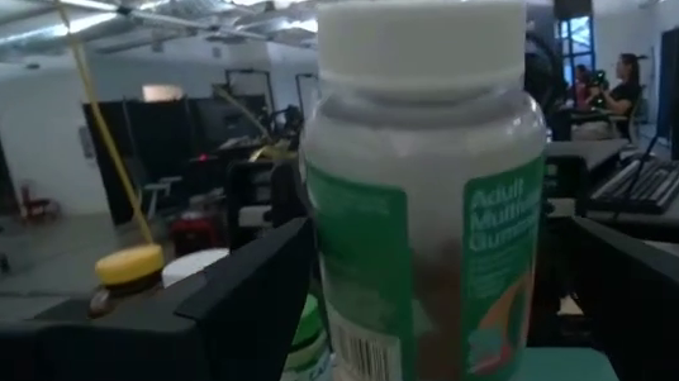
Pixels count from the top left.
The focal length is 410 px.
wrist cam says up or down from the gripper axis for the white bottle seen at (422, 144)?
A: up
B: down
A
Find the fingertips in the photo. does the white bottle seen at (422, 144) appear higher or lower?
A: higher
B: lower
A
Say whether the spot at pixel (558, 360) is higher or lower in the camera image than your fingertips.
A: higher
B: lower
B
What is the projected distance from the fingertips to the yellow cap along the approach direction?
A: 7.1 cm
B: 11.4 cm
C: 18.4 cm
C
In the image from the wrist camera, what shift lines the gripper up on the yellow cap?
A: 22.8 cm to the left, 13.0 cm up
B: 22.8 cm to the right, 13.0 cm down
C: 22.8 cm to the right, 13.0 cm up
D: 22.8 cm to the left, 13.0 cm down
D
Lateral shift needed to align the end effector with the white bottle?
0.6 cm to the left
